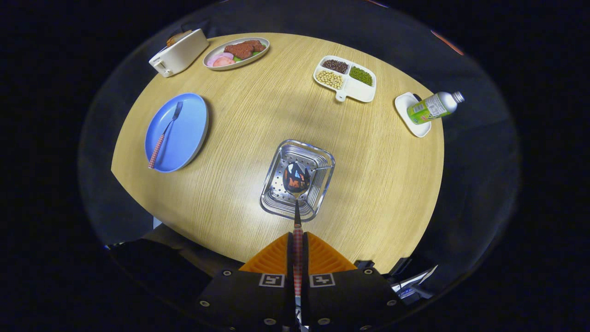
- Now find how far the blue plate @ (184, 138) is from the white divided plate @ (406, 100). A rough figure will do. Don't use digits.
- Fifty-eight centimetres.
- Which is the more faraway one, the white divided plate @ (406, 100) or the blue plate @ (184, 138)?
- The white divided plate.
